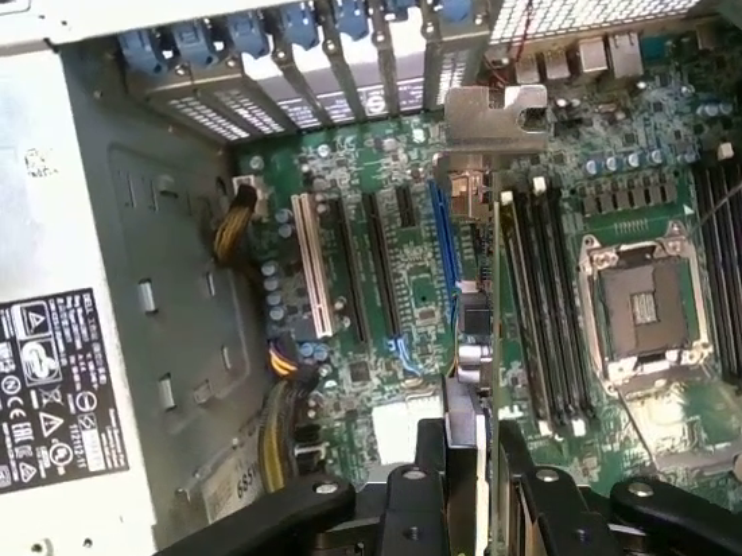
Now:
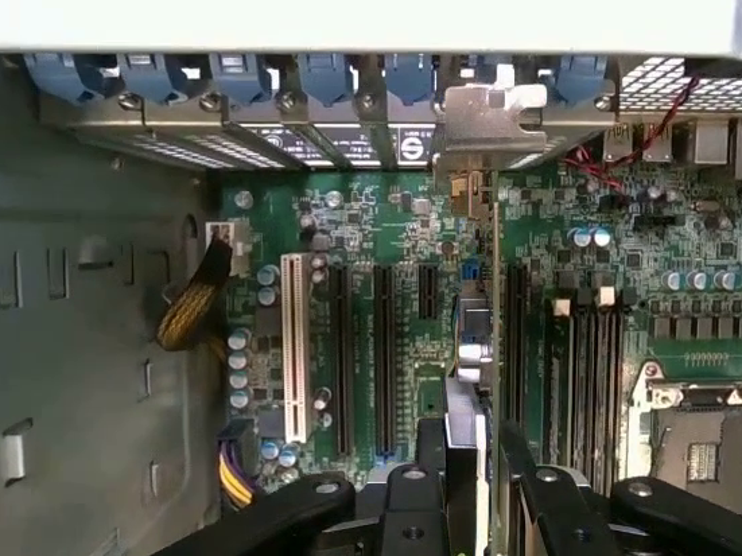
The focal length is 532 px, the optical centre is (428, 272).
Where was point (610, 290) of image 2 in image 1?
[541, 178]
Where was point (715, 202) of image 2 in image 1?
[613, 104]
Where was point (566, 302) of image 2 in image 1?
[509, 192]
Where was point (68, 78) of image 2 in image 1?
[147, 58]
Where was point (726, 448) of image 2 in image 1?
[660, 294]
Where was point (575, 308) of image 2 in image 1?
[517, 198]
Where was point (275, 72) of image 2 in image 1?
[270, 36]
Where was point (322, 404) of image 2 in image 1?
[340, 305]
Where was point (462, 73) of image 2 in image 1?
[387, 17]
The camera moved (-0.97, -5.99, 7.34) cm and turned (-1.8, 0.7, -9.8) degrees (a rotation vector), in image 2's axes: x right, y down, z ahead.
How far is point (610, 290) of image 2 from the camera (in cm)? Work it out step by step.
In image 1: (541, 178)
Lens distortion: small
Corrected for the turn = (541, 178) rotated by (1.8, -0.7, 9.8) degrees = (551, 181)
Disparity in y = 181 - 290 = -109 px
Pixels from centre = 181 - 272 = -91 px
Depth = (focal length × move down - pixels from centre × move ahead) / disparity = (532 × (-5.99) - (-91) × 7.34) / (-109) = (-3186.68 - (-667.94)) / (-109) = -2518.74 / (-109) = 23.1 cm
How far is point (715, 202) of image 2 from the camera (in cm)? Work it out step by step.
In image 1: (613, 104)
Lens distortion: small
Corrected for the turn = (613, 104) rotated by (1.8, -0.7, 9.8) degrees = (635, 120)
Disparity in y = 120 - 202 = -82 px
Pixels from centre = 120 - 272 = -152 px
Depth = (focal length × move down - pixels from centre × move ahead) / disparity = (532 × (-5.99) - (-152) × 7.34) / (-82) = (-3186.68 - (-1115.68)) / (-82) = -2071 / (-82) = 25.3 cm
